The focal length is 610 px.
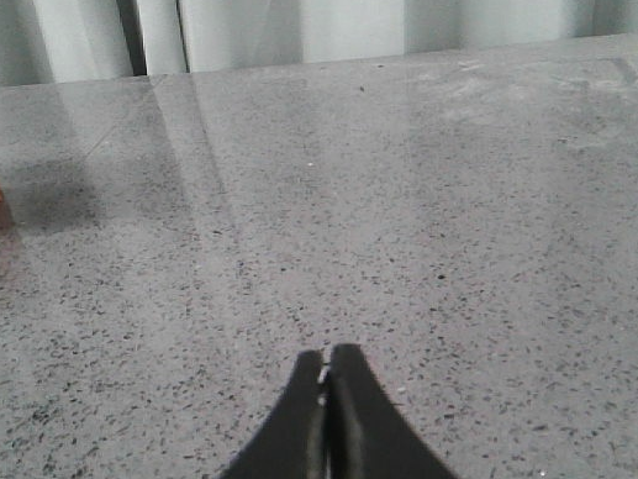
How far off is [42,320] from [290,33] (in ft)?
1.472

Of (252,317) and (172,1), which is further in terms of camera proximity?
(172,1)

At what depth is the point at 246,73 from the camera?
0.625 meters

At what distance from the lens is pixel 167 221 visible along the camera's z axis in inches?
13.71

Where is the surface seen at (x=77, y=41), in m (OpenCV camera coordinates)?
(-0.252, -0.206, 0.637)

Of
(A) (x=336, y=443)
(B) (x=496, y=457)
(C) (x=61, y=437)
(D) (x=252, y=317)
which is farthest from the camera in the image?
(D) (x=252, y=317)

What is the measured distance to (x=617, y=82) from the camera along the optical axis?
487 millimetres

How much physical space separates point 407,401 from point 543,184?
18.6 cm

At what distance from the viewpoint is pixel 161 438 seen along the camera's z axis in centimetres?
20.7

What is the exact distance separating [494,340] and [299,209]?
14.9 centimetres

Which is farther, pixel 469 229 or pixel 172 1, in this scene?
pixel 172 1

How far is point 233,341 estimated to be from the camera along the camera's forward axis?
0.812 feet

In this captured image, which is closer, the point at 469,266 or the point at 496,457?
the point at 496,457

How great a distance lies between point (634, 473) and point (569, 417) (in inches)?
0.97

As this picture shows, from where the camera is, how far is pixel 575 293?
25.3 centimetres

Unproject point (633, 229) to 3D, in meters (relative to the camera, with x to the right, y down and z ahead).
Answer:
(0.151, -0.005, 0.292)

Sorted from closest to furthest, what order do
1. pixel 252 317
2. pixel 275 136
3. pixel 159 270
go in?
pixel 252 317, pixel 159 270, pixel 275 136

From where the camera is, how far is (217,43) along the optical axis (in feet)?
2.077

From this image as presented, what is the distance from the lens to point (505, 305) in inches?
9.83

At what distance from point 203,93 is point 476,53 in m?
0.274

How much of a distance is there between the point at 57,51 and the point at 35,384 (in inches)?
20.32

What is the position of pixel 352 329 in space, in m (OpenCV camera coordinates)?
(0.014, 0.036, 0.247)

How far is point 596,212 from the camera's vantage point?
0.309 metres
